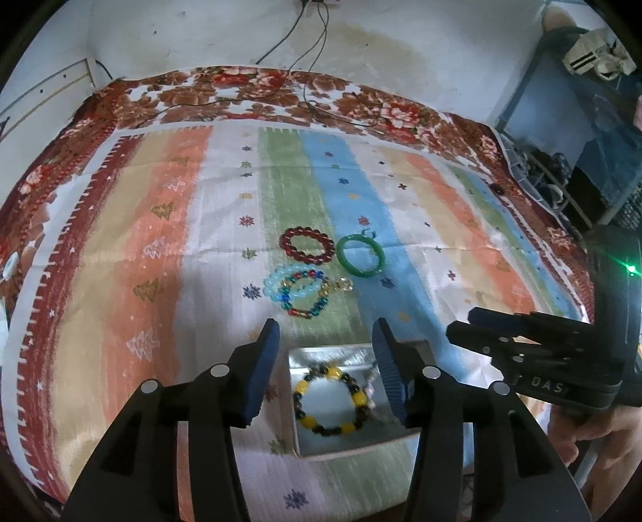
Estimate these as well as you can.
the depth at the surface at [418, 365]? [cm]
8.2
The metal tin at pixel [321, 355] vs the surface at [348, 251]: is the first one farther from the camera? Reply YES or NO.
NO
Could you estimate how far the surface at [395, 201] is from the camera? [cm]
47.7
Which object, the surface at [117, 232] or the surface at [397, 243], has more distance to the camera?
surface at [397, 243]
Estimate the camera's range to the surface at [243, 169]. [cm]
42.2
Looking at this photo, what's the depth of the surface at [124, 211]? [cm]
29.1
